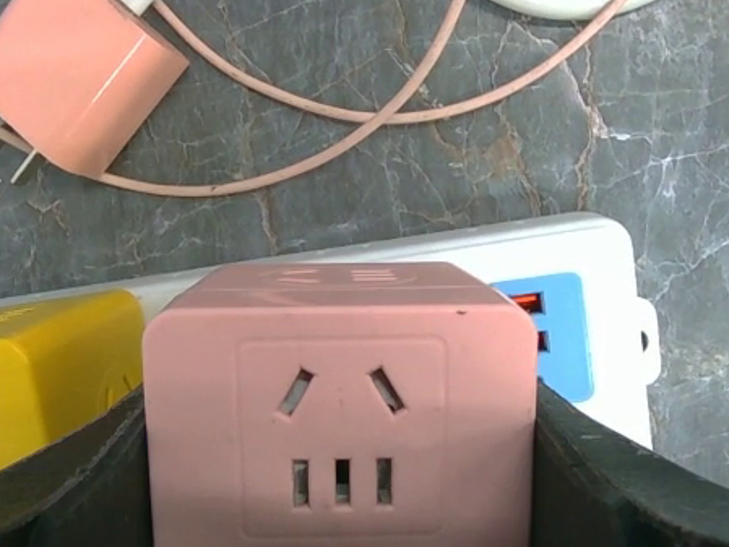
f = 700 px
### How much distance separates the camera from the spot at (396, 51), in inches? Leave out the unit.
7.9

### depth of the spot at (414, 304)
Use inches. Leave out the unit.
4.1

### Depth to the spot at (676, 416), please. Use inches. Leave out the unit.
8.3

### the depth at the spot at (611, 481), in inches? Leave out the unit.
3.3

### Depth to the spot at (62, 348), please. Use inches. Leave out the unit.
5.4

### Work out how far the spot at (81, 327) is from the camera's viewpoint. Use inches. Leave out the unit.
5.8

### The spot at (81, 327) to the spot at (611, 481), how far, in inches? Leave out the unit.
4.4

